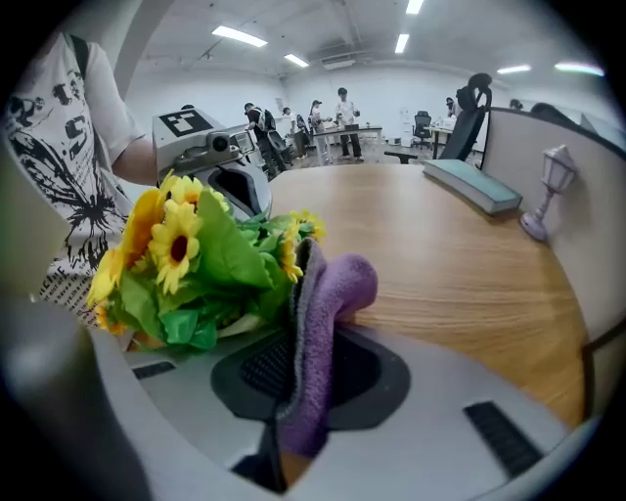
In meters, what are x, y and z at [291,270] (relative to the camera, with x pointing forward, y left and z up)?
(0.089, 0.013, -0.015)

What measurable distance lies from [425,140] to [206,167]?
199.44 inches

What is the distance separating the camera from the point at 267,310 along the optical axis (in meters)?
0.092

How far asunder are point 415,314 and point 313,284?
0.119 meters

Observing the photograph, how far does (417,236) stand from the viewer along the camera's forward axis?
0.646ft

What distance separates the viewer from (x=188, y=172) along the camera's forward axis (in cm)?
11.8

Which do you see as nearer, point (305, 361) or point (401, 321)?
point (305, 361)

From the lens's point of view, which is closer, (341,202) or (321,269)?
(321,269)

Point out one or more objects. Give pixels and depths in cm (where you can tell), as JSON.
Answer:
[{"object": "small lantern-shaped ornament", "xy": [556, 172]}, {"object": "purple fleece cloth", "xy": [332, 278], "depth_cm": 9.6}]

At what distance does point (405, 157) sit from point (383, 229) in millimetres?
1024

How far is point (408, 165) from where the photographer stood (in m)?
0.406

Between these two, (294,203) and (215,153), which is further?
(294,203)

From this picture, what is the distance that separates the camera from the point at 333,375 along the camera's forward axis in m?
0.079

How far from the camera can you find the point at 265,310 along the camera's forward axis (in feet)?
0.302

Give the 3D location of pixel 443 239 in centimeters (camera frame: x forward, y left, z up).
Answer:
(18.0, -20.0, 1.2)

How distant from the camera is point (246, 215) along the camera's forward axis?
117mm

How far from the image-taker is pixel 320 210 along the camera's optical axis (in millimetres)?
301

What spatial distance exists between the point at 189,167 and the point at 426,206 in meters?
0.376
